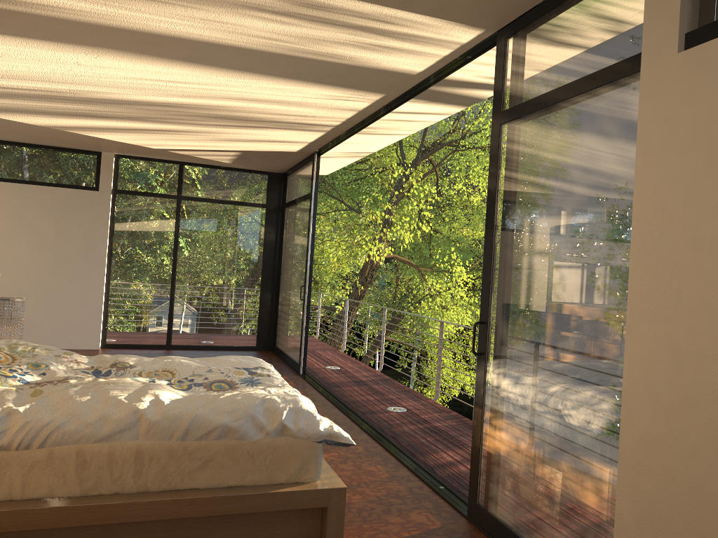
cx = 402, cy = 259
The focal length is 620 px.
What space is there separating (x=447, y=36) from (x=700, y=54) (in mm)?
1549

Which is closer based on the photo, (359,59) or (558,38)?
(558,38)

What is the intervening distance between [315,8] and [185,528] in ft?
7.36

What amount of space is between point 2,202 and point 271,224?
3.20 meters

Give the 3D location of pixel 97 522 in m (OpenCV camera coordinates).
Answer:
(-1.15, 1.00, 2.34)

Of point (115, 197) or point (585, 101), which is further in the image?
point (115, 197)

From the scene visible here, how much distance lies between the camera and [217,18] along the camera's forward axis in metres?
2.69

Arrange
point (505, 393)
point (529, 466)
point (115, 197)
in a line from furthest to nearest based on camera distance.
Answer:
point (115, 197), point (505, 393), point (529, 466)

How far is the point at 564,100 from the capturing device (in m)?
2.60

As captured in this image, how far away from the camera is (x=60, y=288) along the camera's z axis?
299 inches

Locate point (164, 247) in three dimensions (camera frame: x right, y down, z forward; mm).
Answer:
(-3122, -159, 8131)

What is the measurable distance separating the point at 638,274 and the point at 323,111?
3285mm

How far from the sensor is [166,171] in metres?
8.13

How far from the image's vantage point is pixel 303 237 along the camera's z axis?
23.7 feet

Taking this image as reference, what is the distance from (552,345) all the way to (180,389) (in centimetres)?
177

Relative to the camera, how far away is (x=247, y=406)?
8.91ft

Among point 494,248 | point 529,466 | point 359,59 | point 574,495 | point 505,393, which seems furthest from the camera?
point 359,59

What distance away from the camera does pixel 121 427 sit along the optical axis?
2.50m

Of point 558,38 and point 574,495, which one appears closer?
point 574,495

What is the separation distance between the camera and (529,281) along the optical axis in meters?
2.75

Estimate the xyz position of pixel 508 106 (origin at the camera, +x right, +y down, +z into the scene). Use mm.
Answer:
(519, -746, 3022)

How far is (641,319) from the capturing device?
6.73 feet

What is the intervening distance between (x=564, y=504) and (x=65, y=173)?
7.41 m
